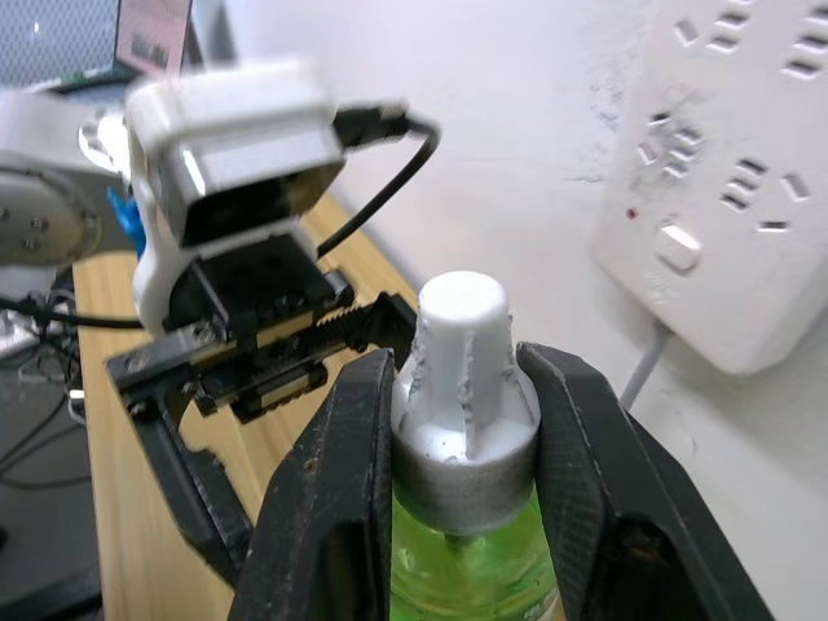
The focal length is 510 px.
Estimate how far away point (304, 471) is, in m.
0.07
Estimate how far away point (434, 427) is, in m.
0.08
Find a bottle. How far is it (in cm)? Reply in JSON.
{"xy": [470, 553], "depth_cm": 9.2}
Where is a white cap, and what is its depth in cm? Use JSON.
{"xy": [463, 410], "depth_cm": 7.8}
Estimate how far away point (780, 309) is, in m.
0.15
